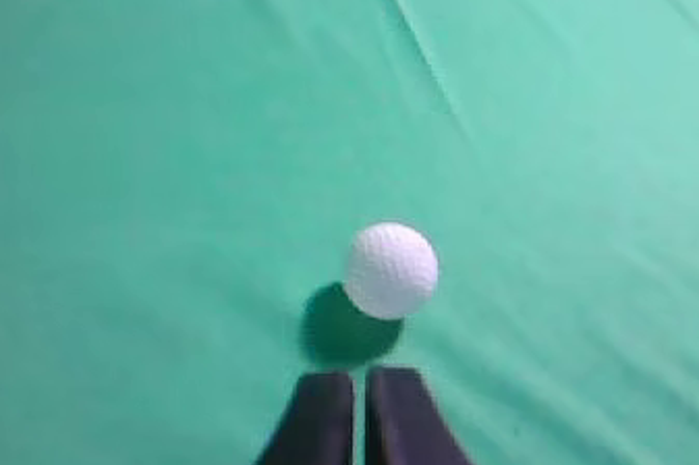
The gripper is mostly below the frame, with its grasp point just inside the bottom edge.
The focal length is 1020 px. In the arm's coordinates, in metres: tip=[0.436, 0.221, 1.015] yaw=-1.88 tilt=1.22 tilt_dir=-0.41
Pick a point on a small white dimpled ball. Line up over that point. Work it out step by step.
Small white dimpled ball: at (393, 275)
Where the gripper would land: below the image
Gap right in the image ≈ 0.066 m
Gap up in the image ≈ 0.206 m
Image right, in the arm's axes = (cos(yaw), sin(yaw)) = (cos(-1.88), sin(-1.88)) = (-0.304, -0.953)
Image up, in the arm's axes = (-sin(yaw), cos(yaw)) = (0.953, -0.304)
Move = gap right × image right + gap up × image up = 0.066 × (-0.304, -0.953) + 0.206 × (0.953, -0.304) = (0.176, -0.126) m
Goal = tip + move = (0.436, 0.221) + (0.176, -0.126) = (0.612, 0.095) m
Length of the move = √(0.176² + (-0.126)²) = 0.216 m
Already lined up (within 0.02 m)? 0.216 ≥ 0.02, so no
